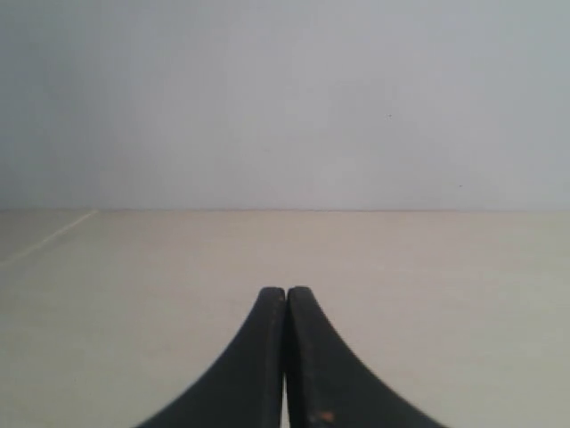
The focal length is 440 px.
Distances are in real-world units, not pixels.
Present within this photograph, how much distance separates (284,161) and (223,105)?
149 millimetres

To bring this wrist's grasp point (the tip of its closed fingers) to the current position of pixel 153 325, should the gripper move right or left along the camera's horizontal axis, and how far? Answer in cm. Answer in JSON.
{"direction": "left", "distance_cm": 17.6}

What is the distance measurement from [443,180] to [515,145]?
11.2 cm

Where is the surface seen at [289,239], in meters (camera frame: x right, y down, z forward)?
(0.010, 0.071, 0.733)

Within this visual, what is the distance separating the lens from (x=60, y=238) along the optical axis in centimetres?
95.6

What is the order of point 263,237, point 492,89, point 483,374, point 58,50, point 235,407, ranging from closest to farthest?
point 235,407 < point 483,374 < point 492,89 < point 263,237 < point 58,50

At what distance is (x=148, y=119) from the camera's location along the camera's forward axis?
866mm

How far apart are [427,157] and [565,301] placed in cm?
28.7

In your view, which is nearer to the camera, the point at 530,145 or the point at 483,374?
the point at 483,374

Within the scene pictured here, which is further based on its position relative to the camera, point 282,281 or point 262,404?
point 282,281

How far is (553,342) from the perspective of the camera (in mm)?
431

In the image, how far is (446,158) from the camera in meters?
0.68

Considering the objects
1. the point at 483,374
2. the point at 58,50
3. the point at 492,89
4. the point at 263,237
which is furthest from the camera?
the point at 58,50

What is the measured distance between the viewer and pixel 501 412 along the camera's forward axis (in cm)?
37.9

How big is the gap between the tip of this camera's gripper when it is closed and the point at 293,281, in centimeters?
50.8

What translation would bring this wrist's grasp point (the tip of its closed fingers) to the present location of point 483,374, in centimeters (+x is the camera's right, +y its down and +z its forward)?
(18.9, 13.5, 29.8)

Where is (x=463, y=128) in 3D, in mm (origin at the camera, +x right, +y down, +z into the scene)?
(264, -100, 649)

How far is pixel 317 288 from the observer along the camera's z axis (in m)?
0.59

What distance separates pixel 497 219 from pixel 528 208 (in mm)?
56

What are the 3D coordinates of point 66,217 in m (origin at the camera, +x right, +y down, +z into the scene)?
(-0.526, 0.049, 1.071)

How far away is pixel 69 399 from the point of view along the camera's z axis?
50.4 centimetres

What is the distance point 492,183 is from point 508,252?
0.13 metres

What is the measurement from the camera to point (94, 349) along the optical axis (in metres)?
0.58

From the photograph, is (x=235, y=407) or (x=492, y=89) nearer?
(x=235, y=407)

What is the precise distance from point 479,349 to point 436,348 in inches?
1.59

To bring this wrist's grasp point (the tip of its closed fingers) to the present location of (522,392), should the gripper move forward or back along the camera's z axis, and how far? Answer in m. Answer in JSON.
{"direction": "forward", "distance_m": 0.272}

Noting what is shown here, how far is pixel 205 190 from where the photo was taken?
905 mm
